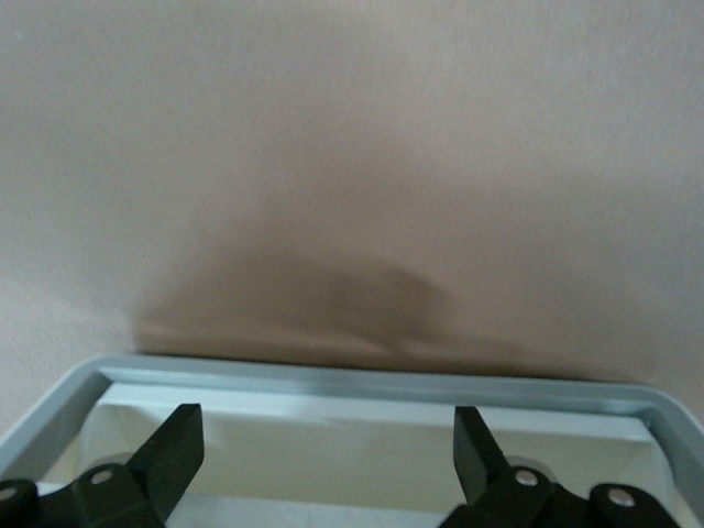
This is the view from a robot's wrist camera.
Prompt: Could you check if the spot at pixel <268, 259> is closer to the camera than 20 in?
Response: Yes

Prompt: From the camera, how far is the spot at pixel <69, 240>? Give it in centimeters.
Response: 19.6 cm

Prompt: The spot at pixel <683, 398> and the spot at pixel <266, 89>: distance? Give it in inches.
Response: 9.1 in

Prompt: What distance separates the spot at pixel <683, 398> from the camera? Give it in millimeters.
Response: 200 mm

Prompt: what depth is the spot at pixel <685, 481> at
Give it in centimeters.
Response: 16.6 cm

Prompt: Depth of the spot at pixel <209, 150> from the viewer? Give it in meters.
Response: 0.168 m

